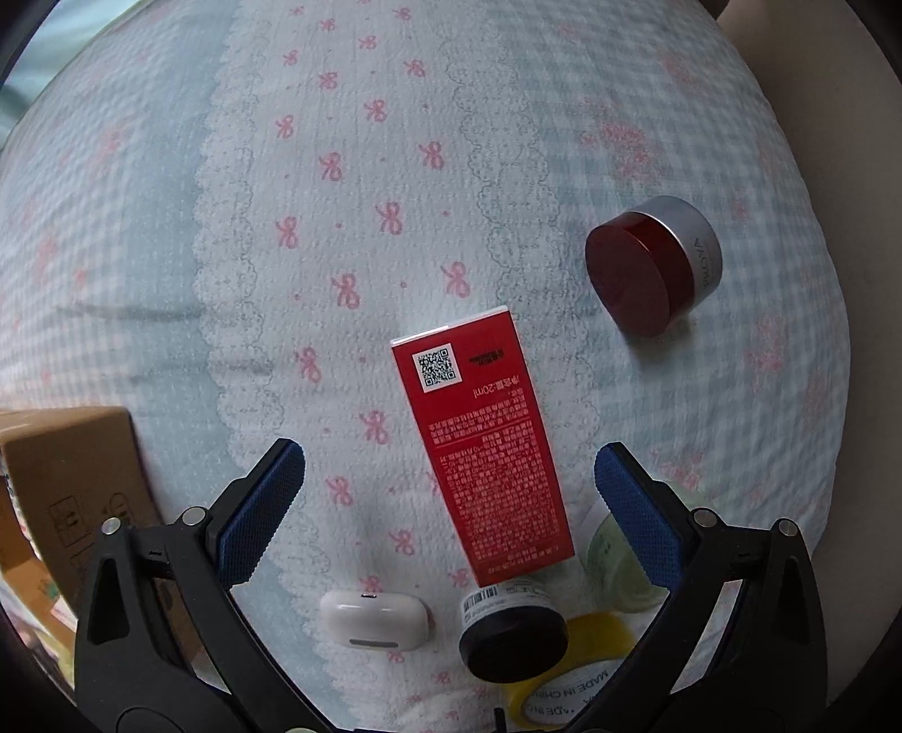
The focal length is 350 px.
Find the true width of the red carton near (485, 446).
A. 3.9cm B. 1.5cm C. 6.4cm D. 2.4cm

A.

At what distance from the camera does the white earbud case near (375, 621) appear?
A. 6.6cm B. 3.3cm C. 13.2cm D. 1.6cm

C.

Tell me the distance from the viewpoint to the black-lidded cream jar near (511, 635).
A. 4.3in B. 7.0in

A.

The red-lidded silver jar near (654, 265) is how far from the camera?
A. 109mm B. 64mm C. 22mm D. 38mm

A.

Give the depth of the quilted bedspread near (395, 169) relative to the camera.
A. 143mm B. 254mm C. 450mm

A.

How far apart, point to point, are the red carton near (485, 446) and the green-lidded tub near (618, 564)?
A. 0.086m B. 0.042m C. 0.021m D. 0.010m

A.

